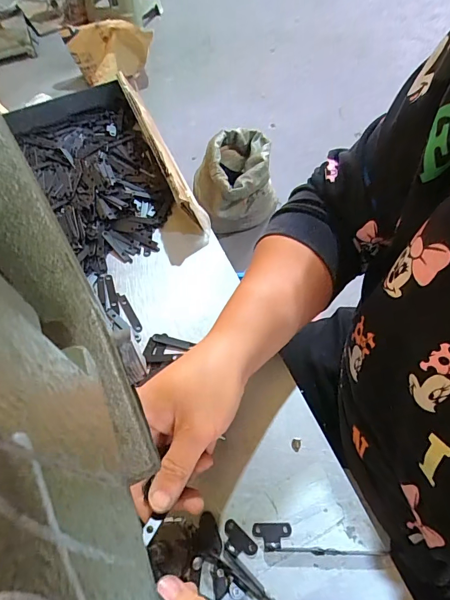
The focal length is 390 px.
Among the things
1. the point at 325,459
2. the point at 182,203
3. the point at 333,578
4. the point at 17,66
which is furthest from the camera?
the point at 17,66

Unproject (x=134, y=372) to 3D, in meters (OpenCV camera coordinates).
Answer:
(-0.041, 0.033, 0.177)

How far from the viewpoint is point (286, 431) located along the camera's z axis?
1.120 feet

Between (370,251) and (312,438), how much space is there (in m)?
0.176

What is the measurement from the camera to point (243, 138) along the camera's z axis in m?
1.374

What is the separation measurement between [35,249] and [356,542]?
0.302 m

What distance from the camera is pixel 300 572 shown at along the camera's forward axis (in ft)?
0.947

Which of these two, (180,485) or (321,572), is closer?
(180,485)

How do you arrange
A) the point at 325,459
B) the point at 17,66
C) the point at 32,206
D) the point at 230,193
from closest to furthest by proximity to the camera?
1. the point at 32,206
2. the point at 325,459
3. the point at 230,193
4. the point at 17,66

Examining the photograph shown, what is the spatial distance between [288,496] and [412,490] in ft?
0.365

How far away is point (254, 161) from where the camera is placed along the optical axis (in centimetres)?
129.5

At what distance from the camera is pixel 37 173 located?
54.3cm

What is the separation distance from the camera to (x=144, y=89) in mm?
1913

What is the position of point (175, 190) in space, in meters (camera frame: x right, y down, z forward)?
(-0.055, -0.121, 0.438)

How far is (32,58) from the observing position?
2245mm

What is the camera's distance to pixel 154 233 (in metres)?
0.471

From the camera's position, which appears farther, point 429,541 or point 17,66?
point 17,66

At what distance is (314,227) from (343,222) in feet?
0.088

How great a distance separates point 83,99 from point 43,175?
15.7 cm

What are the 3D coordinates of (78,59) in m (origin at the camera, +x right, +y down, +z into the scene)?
(-0.766, -1.255, 2.057)

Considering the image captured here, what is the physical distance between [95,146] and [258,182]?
822 millimetres

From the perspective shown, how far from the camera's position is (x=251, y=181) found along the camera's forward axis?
1.298 meters

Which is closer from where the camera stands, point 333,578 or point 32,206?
point 32,206
